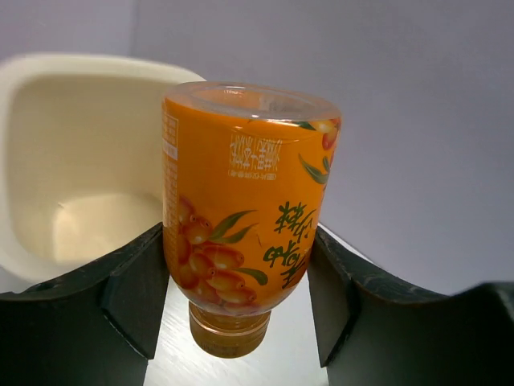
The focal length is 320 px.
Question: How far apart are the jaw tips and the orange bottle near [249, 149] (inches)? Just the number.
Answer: 2.9

